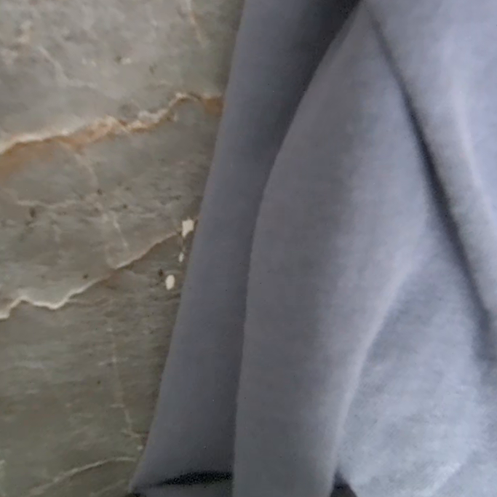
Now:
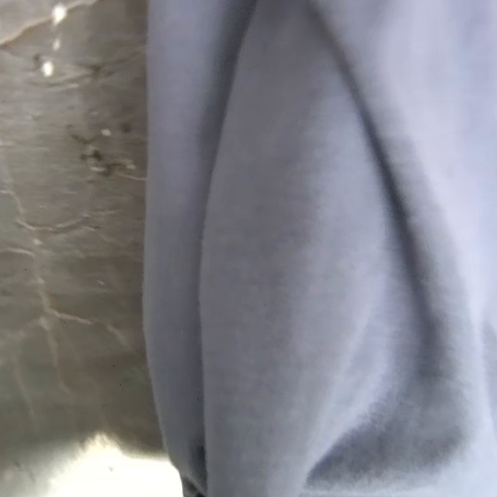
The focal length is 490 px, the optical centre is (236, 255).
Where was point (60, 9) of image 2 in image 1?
[188, 222]
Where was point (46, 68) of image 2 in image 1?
[169, 282]
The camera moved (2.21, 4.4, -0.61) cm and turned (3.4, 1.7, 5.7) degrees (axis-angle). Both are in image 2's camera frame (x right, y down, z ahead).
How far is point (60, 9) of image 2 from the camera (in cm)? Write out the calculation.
In image 1: (188, 222)
Lens distortion: small, but non-square pixels can throw off triangulation
Depth ≈ 9.2 cm
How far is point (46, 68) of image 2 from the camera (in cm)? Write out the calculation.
In image 1: (169, 282)
Lens distortion: small, but non-square pixels can throw off triangulation
Depth ≈ 9.3 cm
